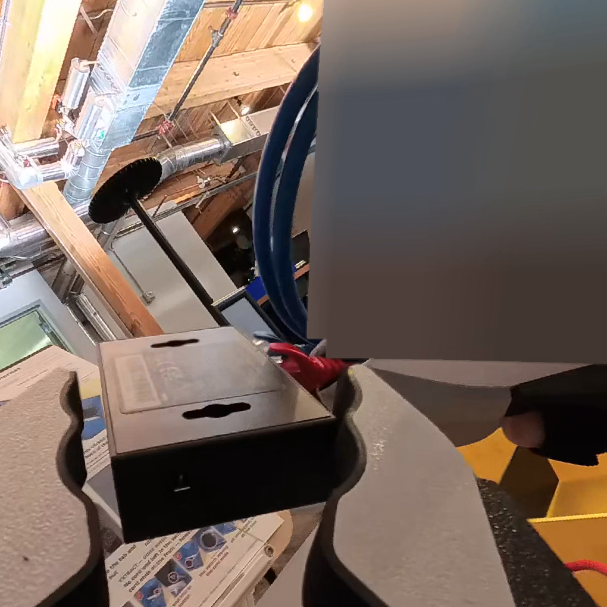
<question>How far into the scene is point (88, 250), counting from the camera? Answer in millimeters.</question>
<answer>3228 mm</answer>
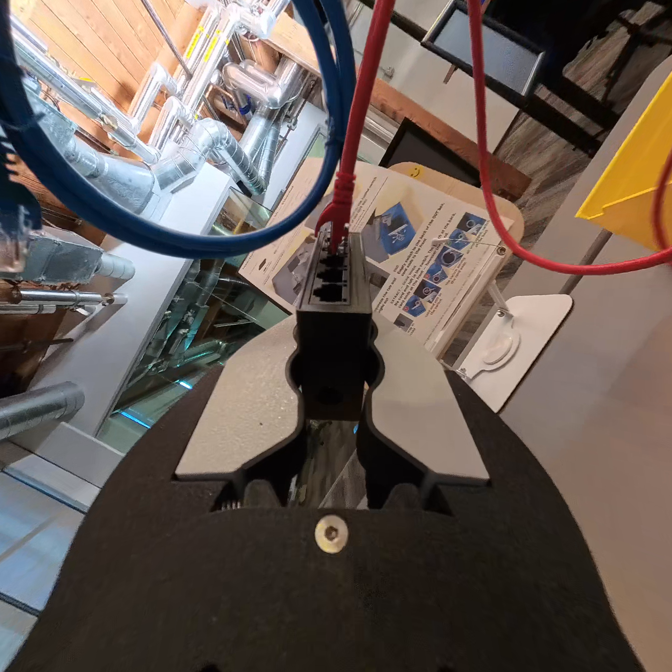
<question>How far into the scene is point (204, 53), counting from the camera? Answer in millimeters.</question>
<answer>2253 mm</answer>
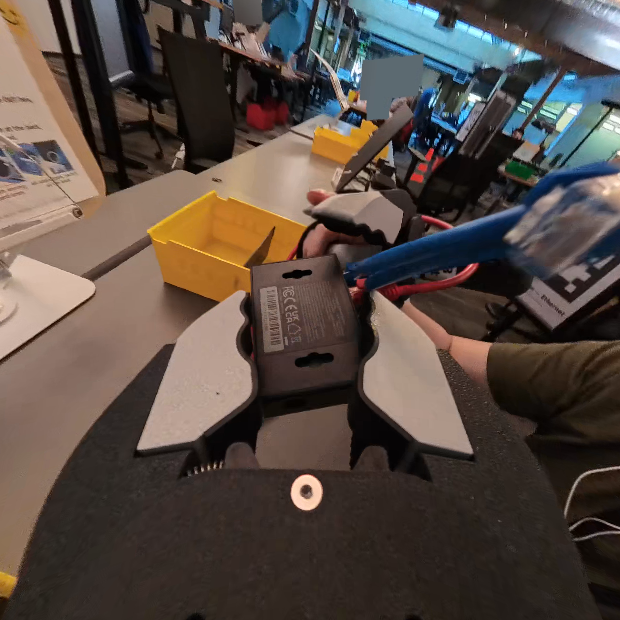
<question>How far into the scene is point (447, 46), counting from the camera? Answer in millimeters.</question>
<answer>4914 mm</answer>
